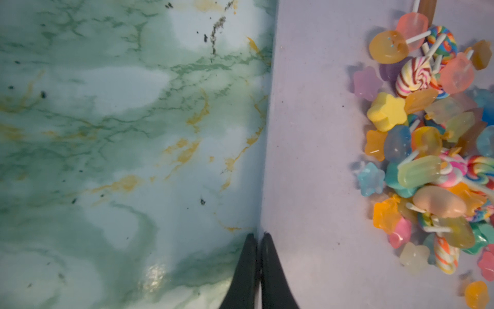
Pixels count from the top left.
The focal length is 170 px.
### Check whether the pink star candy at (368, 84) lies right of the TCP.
Yes

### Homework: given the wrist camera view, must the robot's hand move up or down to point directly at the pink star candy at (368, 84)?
Up

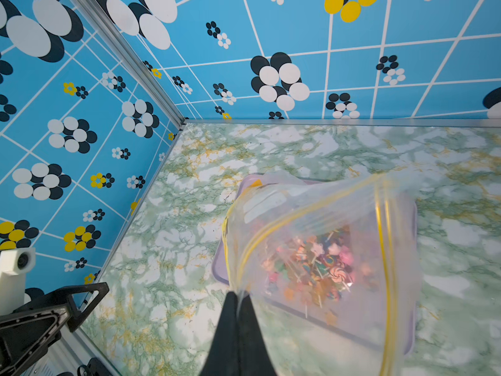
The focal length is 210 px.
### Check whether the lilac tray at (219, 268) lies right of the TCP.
No

